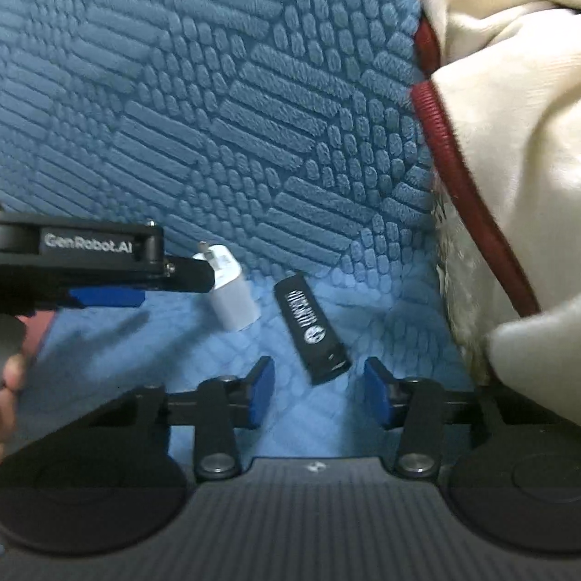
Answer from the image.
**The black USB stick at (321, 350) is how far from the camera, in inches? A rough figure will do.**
8 inches.

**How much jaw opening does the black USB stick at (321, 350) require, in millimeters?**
24 millimeters.

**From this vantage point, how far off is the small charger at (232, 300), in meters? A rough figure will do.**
0.21 meters.

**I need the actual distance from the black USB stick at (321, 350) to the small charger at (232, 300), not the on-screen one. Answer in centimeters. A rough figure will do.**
6 centimeters.

